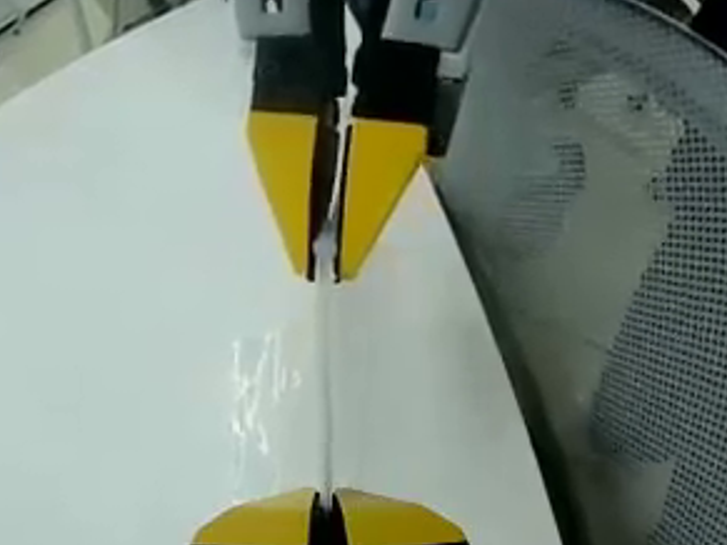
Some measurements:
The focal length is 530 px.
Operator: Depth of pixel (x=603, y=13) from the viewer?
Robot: The estimated depth of pixel (x=603, y=13) from the camera is 21.3 centimeters.
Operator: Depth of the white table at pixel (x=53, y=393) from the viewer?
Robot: The estimated depth of the white table at pixel (x=53, y=393) from the camera is 35.8 centimeters.
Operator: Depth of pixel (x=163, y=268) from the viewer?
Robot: The estimated depth of pixel (x=163, y=268) from the camera is 39.9 centimeters.
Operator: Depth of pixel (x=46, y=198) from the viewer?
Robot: The estimated depth of pixel (x=46, y=198) from the camera is 51.5 centimeters.
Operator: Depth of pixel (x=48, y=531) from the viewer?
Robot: The estimated depth of pixel (x=48, y=531) from the camera is 29.2 centimeters.
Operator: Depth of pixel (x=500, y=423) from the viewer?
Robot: The estimated depth of pixel (x=500, y=423) from the camera is 27.0 centimeters.
